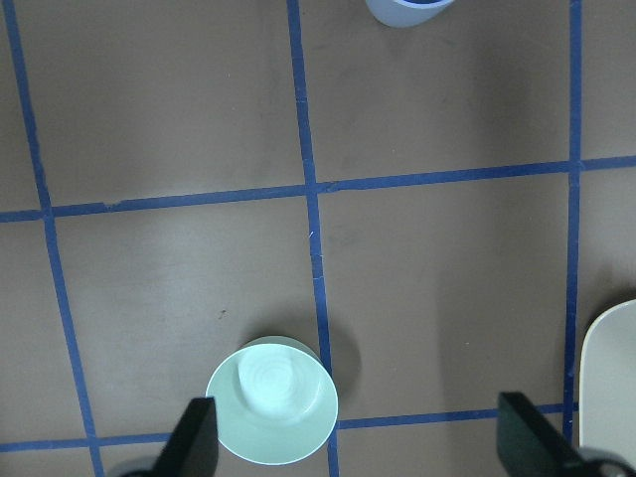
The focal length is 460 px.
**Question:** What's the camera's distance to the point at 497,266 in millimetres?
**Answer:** About 430 millimeters.

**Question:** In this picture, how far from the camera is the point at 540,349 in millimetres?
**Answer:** About 446 millimeters.

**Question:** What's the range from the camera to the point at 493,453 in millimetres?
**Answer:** About 468 millimeters.

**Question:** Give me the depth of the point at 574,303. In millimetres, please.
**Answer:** About 436 millimeters.

